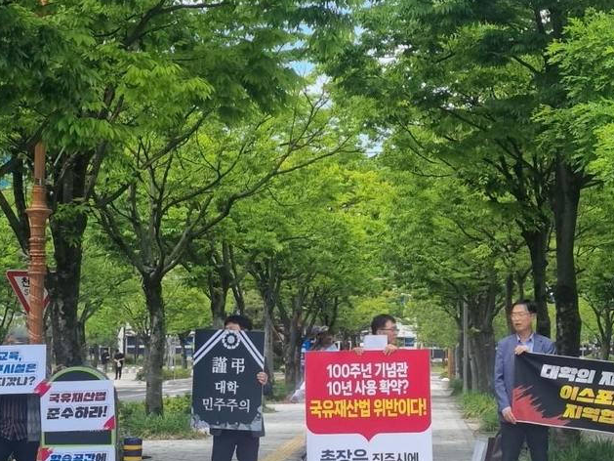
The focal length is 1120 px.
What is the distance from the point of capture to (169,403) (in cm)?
2753

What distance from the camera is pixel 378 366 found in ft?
33.8

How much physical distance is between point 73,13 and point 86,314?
3984cm

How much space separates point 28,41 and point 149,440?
520 inches

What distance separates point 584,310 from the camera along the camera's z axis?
2512 inches

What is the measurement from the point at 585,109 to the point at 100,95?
495cm

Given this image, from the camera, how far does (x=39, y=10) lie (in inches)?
440

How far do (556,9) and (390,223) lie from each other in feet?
56.6

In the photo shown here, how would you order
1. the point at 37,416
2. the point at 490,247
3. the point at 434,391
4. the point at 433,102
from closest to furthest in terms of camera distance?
the point at 37,416 → the point at 433,102 → the point at 490,247 → the point at 434,391

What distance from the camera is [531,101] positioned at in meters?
15.1

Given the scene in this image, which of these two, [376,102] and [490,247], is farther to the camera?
[490,247]

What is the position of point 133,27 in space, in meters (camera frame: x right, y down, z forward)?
(-1.90, -2.20, 12.30)

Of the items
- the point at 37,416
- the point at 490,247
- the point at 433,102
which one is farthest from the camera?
the point at 490,247

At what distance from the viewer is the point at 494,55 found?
48.7 ft

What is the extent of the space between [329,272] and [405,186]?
15005mm

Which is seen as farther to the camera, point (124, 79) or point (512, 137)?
point (512, 137)

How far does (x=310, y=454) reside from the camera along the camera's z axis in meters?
10.2

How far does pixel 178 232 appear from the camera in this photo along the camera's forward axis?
27.8 m

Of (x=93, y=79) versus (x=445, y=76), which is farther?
(x=445, y=76)

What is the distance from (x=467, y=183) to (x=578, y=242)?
20.7 feet

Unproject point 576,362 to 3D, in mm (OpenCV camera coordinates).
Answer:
(2627, 1291, 10905)

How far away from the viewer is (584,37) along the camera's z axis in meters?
12.2

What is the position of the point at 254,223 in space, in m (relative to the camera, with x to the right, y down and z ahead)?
(-1.34, -0.18, 28.49)
